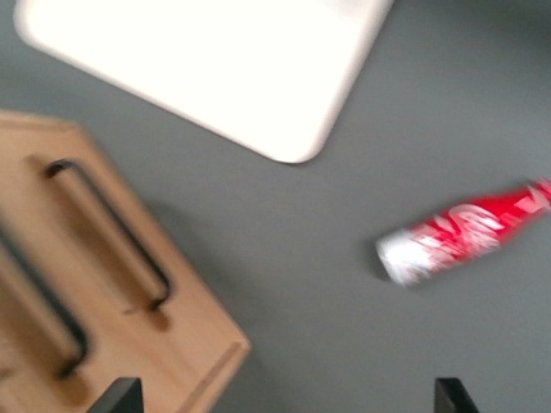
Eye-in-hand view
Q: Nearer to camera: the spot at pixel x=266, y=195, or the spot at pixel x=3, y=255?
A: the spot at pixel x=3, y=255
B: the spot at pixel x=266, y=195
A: A: the spot at pixel x=3, y=255
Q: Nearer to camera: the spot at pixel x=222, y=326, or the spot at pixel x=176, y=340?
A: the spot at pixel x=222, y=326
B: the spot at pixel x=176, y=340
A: B: the spot at pixel x=176, y=340
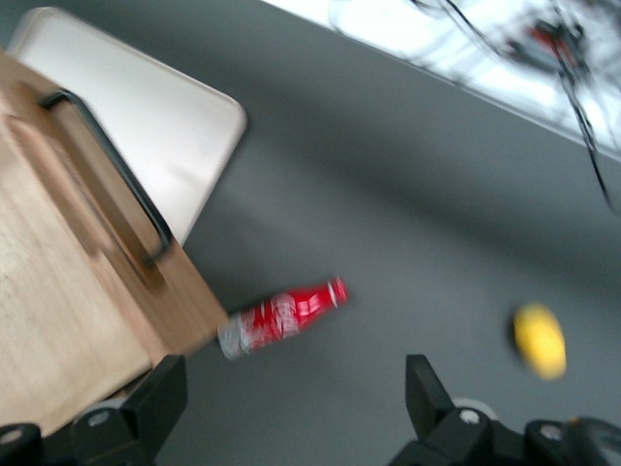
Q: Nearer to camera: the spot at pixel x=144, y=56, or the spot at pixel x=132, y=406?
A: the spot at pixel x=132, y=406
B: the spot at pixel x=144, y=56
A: A: the spot at pixel x=132, y=406
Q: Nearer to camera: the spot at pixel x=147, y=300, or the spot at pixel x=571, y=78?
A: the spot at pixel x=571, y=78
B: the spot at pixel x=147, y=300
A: B: the spot at pixel x=147, y=300
